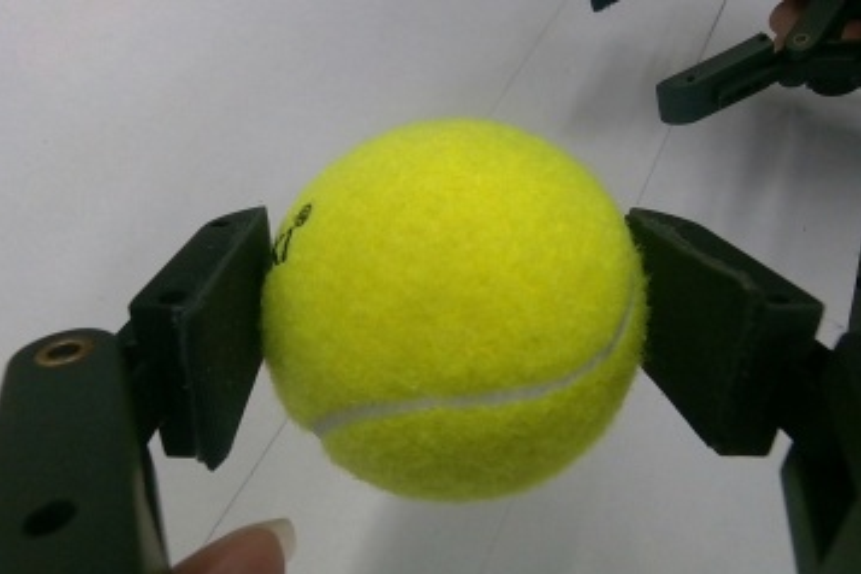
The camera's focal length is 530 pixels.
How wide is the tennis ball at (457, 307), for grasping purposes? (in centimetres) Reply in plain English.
6.9 cm

